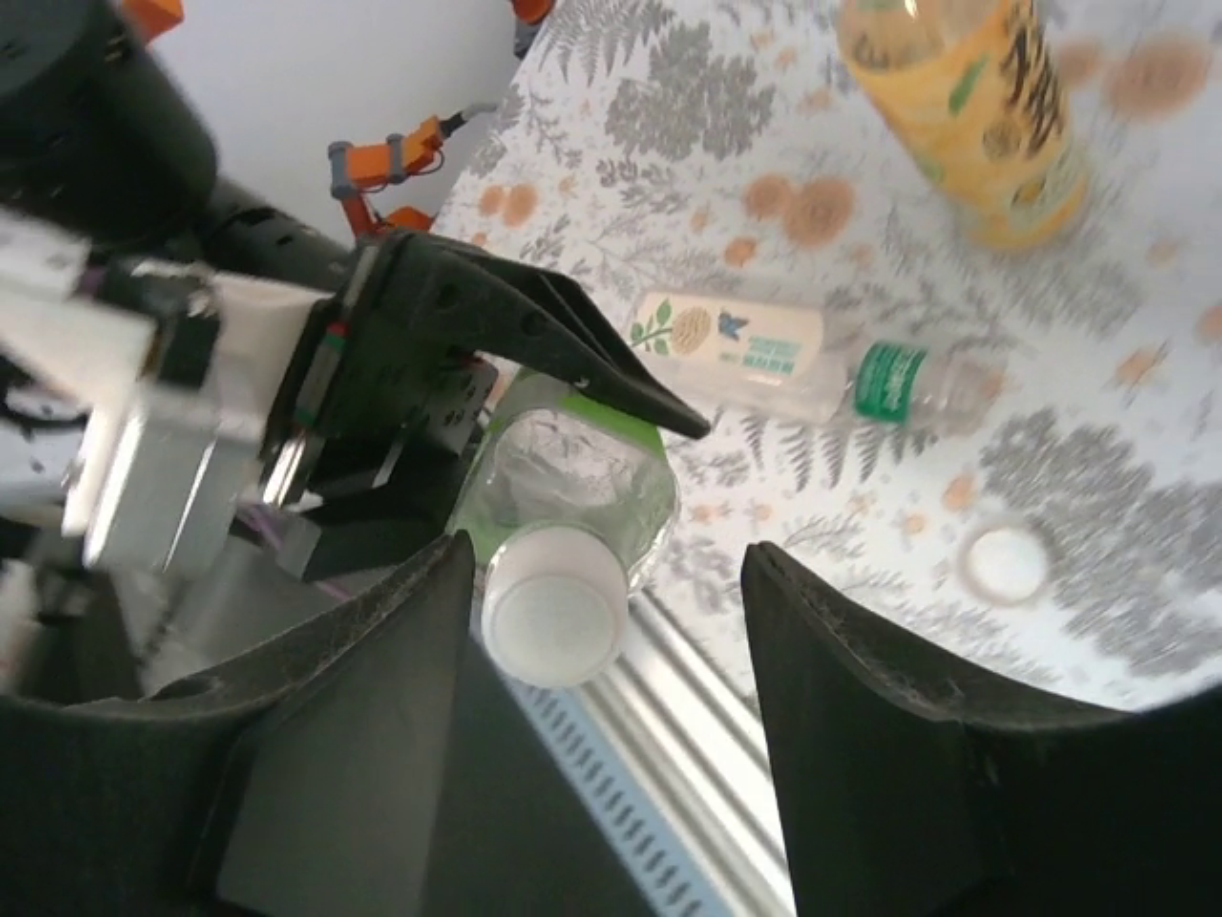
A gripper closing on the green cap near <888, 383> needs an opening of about 1 inch.
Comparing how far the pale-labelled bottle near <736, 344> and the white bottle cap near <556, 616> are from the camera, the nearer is the white bottle cap.
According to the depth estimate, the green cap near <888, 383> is 15 inches from the camera.
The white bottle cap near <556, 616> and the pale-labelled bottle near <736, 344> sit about 11 inches from each other.
